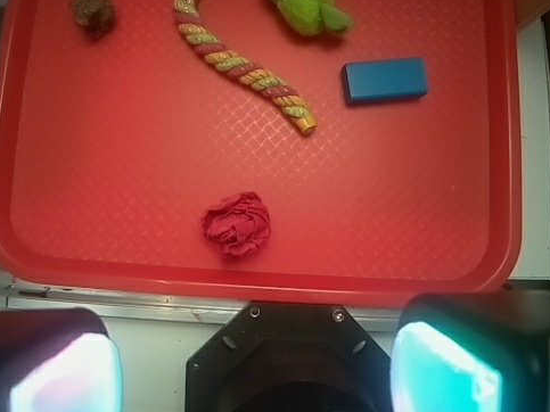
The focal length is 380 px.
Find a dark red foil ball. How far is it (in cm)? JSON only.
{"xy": [237, 224], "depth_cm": 25.0}
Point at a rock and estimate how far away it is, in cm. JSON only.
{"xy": [93, 13], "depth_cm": 27.9}
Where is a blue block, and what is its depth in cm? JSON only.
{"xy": [385, 80], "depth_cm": 27.9}
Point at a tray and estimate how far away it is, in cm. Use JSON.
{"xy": [492, 254], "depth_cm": 27.9}
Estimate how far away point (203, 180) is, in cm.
29.0
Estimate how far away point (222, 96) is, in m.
0.294
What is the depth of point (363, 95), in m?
0.279
